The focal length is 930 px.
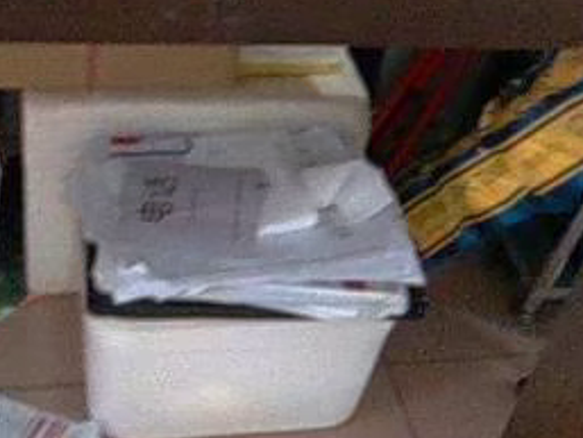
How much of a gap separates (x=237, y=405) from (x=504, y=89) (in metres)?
0.438

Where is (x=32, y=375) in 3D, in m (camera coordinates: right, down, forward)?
(-0.292, 0.175, 1.053)

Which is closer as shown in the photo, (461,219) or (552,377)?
(552,377)

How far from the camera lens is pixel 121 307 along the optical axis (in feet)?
2.761

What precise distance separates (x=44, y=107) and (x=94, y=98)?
5.3cm

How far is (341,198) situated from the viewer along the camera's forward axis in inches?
36.91

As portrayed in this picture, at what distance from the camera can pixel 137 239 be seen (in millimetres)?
863

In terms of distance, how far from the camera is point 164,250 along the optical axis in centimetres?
85.8

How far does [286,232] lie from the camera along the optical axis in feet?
2.966

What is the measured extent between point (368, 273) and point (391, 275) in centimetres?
2.2

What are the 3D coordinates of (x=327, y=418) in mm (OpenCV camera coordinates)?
(38, 215, 1049)

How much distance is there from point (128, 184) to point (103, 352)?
0.535 feet

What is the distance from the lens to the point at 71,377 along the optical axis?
1059 millimetres

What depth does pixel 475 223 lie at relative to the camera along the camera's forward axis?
3.539 ft

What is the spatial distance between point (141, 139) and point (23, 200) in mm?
168

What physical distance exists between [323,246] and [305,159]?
0.403ft

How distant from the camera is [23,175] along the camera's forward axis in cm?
101.3

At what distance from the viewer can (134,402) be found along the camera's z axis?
96.1 cm

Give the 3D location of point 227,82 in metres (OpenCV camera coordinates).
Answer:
(-0.072, -0.154, 1.031)
